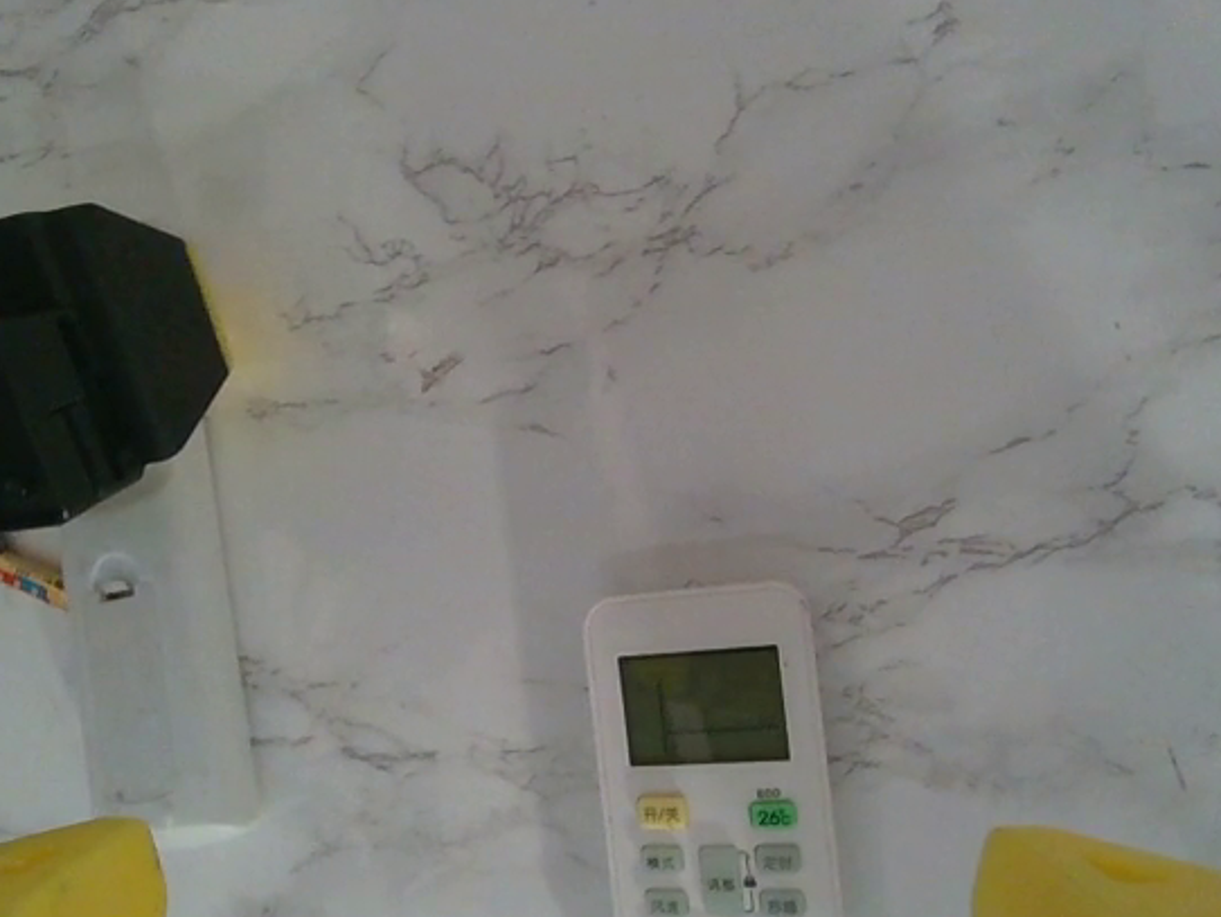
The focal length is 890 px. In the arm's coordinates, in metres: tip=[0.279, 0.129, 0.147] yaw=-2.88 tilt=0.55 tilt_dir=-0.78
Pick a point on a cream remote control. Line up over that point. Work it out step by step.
Cream remote control: pixel (701, 674)
Where the gripper would land: (722, 697)
Error right in the picture ≈ -0.005 m
Error up in the picture ≈ 0.005 m
Picture right, in the arm's axes = (cos(yaw), sin(yaw)) = (cos(-2.88), sin(-2.88)) = (-0.966, -0.259)
Picture up, in the arm's axes = (-sin(yaw), cos(yaw)) = (0.259, -0.966)
Move = error right × picture right + error up × picture up = -0.005 × (-0.966, -0.259) + 0.005 × (0.259, -0.966) = (0.006, -0.004) m
Target = tip + move = (0.279, 0.129) + (0.006, -0.004) = (0.285, 0.125) m
Distance to move = √(0.006² + (-0.004)²) = 0.007 m
Already lined up (within 0.02 m)? 0.007 < 0.02, so yes
